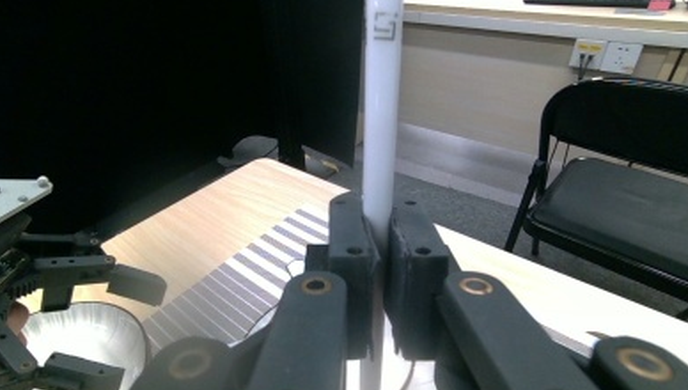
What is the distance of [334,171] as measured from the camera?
74.57 inches

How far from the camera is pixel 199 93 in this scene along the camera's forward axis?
1.521m

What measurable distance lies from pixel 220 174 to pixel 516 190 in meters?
1.338

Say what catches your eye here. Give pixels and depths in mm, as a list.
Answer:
- stick (383,103): 85 mm

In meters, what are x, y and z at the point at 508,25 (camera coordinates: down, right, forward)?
(-0.561, 0.543, 1.282)

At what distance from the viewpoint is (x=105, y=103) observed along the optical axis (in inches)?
49.12

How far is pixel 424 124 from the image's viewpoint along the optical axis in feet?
5.632

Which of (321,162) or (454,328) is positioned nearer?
(454,328)

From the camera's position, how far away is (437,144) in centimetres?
210.5

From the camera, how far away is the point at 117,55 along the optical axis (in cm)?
122.4

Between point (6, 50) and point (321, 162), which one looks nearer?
point (6, 50)

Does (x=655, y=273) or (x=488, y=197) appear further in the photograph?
(x=488, y=197)

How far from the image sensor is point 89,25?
113.3cm

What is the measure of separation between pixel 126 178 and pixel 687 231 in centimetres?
164.1

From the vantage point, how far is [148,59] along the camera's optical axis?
130.7 cm

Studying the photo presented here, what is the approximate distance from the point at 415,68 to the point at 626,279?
41.94 inches

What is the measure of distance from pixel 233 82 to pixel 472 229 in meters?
1.157

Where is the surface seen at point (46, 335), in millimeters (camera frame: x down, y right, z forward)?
(135, -283, 358)
